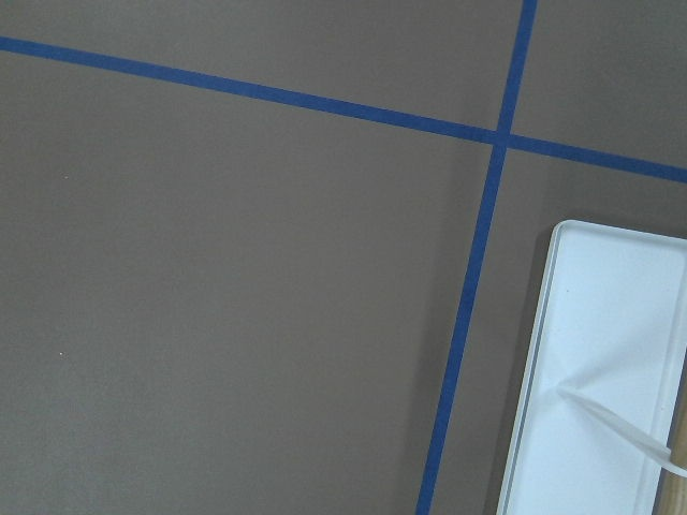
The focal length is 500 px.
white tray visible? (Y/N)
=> Y
